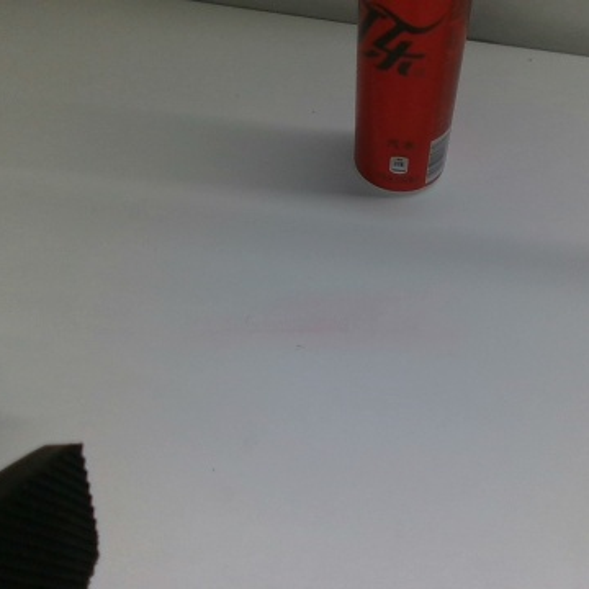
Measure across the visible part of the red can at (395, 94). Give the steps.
True size ≈ 5.3 cm
Opposite edges: (356, 93), (453, 96)
Size in the image = √((453 - 356)² + (96 - 93)²) = 97 px
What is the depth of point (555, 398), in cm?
38.2
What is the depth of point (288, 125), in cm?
49.2
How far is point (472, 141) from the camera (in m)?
0.490
